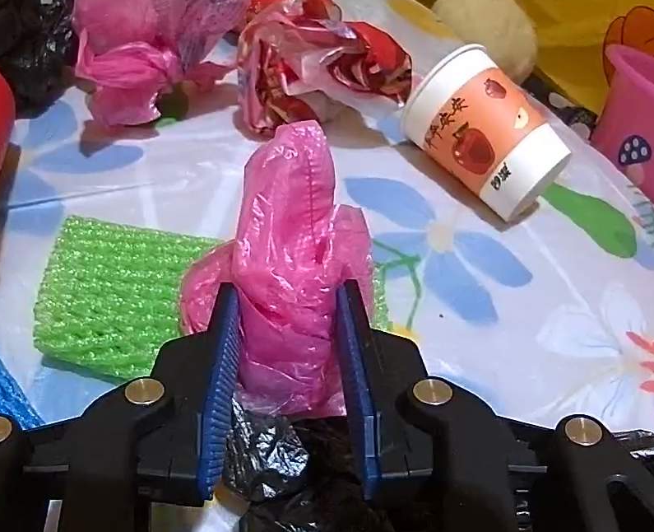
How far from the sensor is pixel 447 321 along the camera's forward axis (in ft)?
0.693

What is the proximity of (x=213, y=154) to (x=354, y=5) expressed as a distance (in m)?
0.247

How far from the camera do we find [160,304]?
0.159m

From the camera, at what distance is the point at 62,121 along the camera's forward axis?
0.229m

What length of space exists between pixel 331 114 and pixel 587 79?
54.2 centimetres

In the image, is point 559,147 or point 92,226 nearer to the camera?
point 92,226

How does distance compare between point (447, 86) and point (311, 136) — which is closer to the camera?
point (311, 136)

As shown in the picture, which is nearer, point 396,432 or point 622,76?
point 396,432

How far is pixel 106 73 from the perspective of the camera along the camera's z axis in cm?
19.6

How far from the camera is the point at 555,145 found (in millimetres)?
238

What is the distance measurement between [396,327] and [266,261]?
98 millimetres

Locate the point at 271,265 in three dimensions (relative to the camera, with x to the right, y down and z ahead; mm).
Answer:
(-13, 0, 117)

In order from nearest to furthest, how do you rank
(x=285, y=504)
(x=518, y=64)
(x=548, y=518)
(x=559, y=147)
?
1. (x=548, y=518)
2. (x=285, y=504)
3. (x=559, y=147)
4. (x=518, y=64)

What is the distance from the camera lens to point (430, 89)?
249 mm

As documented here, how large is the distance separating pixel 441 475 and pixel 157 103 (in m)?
0.252

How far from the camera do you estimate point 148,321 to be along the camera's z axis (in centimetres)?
15.4

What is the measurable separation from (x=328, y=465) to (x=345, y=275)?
0.047m

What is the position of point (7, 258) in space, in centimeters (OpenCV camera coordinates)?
(-12.4, 0.2, 16.8)

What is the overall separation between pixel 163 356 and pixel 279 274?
3.5 centimetres

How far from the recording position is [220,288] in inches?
4.49

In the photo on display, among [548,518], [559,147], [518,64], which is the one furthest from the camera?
[518,64]

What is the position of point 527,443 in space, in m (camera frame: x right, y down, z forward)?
(0.035, 0.032, 0.080)

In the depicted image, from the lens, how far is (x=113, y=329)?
0.488 feet
